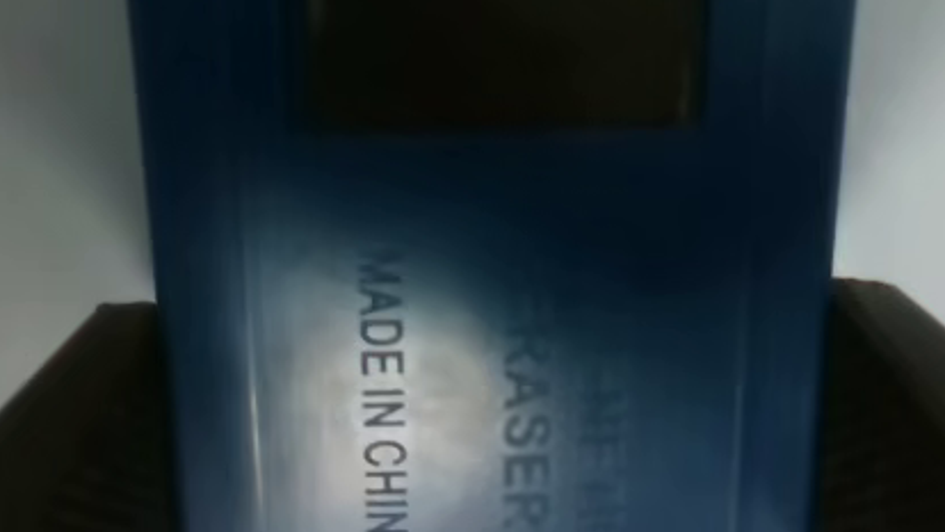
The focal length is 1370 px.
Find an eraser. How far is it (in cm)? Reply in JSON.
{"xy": [491, 81], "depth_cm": 9.8}
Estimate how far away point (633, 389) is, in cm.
10.5
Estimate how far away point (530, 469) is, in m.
0.107
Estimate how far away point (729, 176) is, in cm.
10.1
